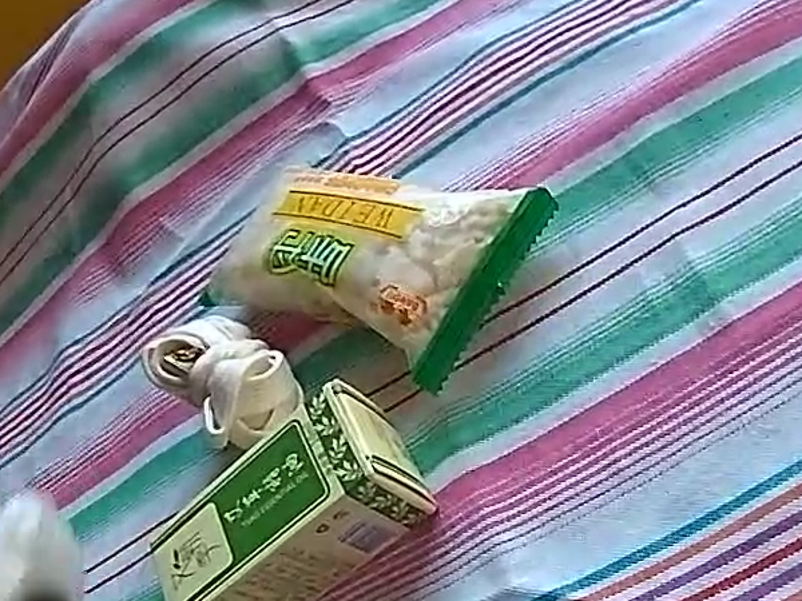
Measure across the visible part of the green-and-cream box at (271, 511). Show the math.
True size ~ 4.0 cm
Edges: (234, 462), (327, 586)
Size in pixels = sqrt((327 - 234)**2 + (586 - 462)**2) = 155 px
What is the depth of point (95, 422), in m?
0.289
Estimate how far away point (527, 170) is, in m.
0.237
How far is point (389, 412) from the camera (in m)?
0.228
